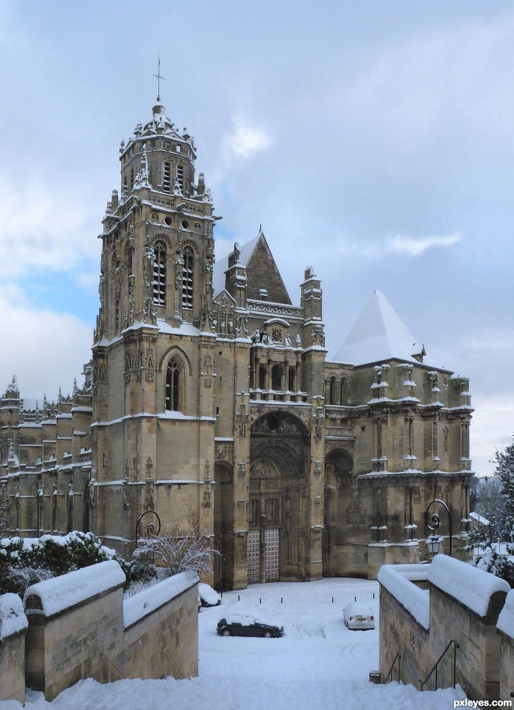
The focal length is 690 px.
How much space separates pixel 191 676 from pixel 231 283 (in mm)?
29127

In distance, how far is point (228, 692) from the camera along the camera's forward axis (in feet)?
48.6

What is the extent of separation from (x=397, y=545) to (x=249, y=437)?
12.9 metres

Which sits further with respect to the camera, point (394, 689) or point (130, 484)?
point (130, 484)

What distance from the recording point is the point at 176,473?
4038 centimetres

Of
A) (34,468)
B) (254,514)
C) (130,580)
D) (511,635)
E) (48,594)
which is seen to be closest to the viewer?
(511,635)

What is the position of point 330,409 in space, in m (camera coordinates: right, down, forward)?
(5.41, 4.00, 50.53)

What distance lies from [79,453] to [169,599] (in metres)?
33.7

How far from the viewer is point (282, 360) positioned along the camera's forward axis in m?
48.1

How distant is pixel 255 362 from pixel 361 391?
933cm

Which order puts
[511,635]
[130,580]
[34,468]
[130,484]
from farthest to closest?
[34,468], [130,484], [130,580], [511,635]

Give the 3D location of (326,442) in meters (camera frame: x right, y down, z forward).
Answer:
(5.03, 6.34, 49.91)

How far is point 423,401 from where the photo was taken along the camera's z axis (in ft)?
172

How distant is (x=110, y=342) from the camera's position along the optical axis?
44531 mm

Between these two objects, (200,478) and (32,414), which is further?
(32,414)

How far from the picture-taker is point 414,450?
164 feet

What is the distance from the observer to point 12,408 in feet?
242

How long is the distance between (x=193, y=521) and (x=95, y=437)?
30.0 ft

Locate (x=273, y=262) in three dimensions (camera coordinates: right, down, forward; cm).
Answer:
(128, -697, 5169)

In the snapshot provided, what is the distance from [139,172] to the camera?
43.4m

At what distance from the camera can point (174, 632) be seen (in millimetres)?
20641

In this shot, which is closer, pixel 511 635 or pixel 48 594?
pixel 511 635

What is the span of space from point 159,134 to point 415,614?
118 ft
